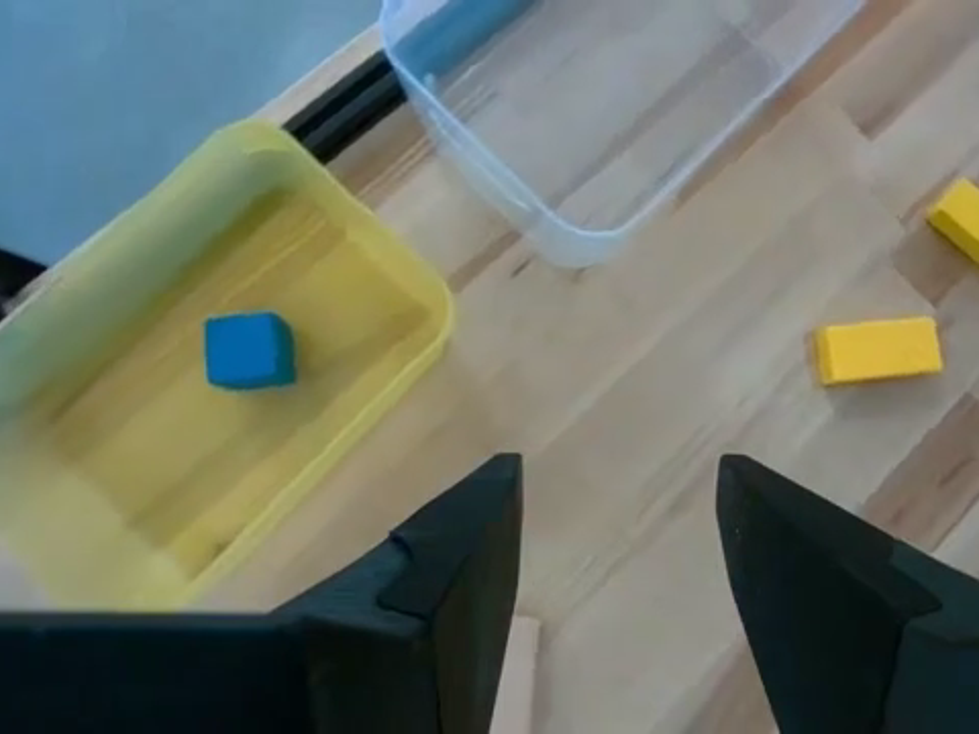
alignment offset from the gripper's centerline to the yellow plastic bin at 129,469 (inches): left by 8.6, then down by 3.6
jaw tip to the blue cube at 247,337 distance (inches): 9.4
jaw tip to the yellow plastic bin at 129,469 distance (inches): 11.6
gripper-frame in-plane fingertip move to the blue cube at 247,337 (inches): left by 6.0, then down by 1.1
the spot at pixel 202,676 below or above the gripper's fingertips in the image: below
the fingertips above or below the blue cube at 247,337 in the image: below
